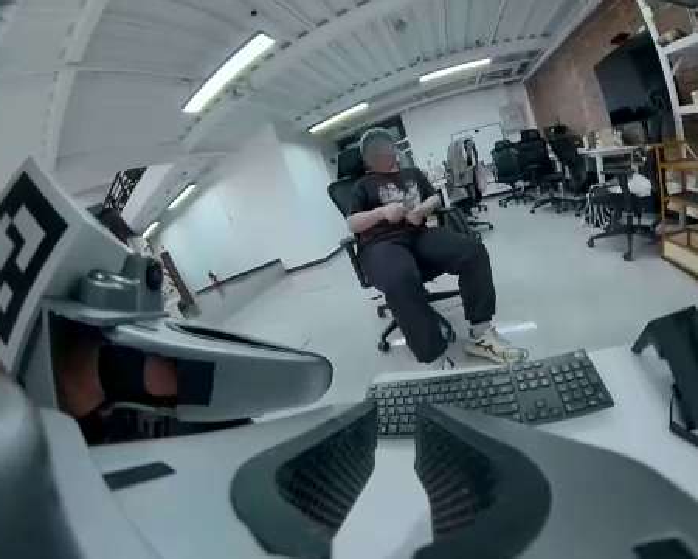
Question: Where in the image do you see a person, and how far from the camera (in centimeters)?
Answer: column 410, row 247, 111 cm

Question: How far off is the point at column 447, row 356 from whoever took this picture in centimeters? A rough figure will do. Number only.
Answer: 105

